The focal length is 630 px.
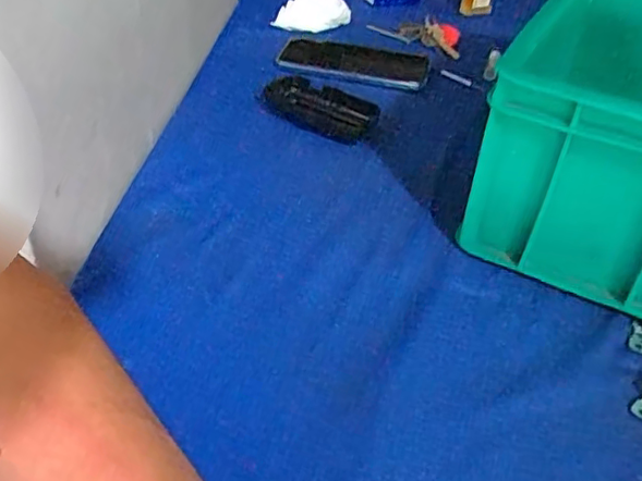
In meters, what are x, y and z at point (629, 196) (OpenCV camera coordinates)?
(0.182, -0.027, 0.393)

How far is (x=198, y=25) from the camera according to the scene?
1247 millimetres

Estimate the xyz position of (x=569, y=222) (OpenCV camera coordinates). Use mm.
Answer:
(160, -13, 425)

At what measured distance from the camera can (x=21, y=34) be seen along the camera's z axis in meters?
1.11

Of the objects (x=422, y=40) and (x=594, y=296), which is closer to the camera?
(x=594, y=296)

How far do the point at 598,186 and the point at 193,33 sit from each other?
1033 millimetres

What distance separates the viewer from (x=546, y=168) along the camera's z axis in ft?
1.33

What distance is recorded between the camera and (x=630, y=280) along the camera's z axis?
1.395 ft

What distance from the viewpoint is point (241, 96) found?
0.65 m

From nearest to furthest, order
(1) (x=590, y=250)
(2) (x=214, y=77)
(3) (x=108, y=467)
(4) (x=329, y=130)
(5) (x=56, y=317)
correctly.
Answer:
(3) (x=108, y=467), (5) (x=56, y=317), (1) (x=590, y=250), (4) (x=329, y=130), (2) (x=214, y=77)

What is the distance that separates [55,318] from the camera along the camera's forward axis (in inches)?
11.96

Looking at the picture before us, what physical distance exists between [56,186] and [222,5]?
1.776 ft

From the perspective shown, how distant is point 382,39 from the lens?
744 mm

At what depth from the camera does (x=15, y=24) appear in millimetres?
1100

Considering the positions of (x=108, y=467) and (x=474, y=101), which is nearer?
(x=108, y=467)

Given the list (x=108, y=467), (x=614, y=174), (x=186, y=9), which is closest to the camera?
(x=108, y=467)

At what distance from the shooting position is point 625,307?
1.427ft

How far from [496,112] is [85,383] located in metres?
0.28

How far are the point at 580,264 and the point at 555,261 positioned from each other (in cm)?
1.5

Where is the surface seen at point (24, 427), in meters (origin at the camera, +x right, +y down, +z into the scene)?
(-0.134, 0.084, 0.276)

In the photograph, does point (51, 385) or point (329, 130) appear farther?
point (329, 130)

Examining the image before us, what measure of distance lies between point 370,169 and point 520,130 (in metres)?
0.17

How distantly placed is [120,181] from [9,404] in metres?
0.90
